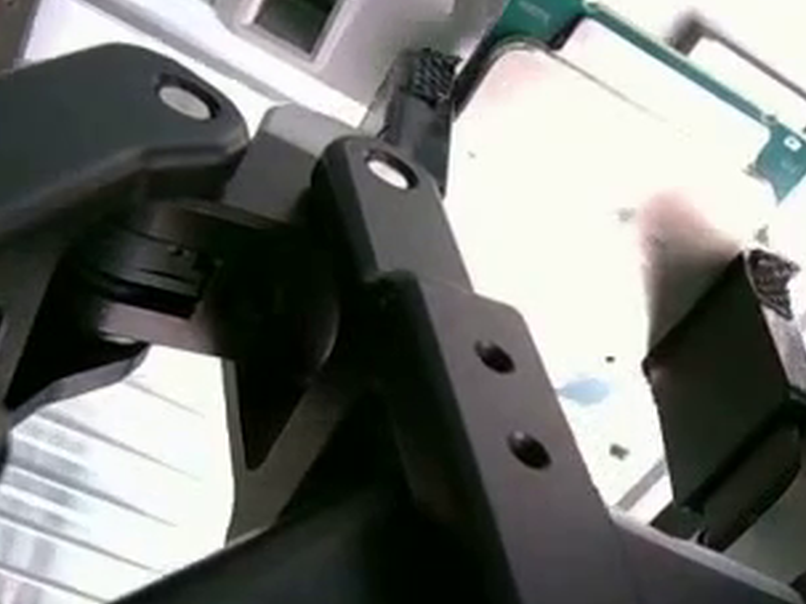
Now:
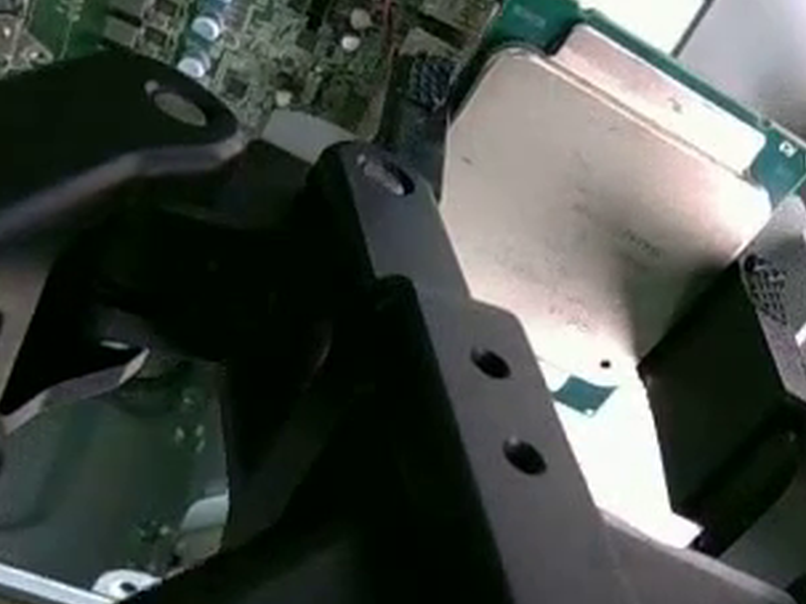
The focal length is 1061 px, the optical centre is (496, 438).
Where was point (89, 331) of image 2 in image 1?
on the gripper
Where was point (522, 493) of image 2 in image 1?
on the gripper
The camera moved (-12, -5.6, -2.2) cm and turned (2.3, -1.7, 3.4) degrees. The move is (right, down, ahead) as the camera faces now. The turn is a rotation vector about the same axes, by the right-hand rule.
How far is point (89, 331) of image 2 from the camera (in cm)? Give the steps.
In image 1: it moves with the camera, so can't triangulate
Depth ≈ 10.9 cm
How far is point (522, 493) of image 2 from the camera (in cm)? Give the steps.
In image 1: it moves with the camera, so can't triangulate
Depth ≈ 8.0 cm
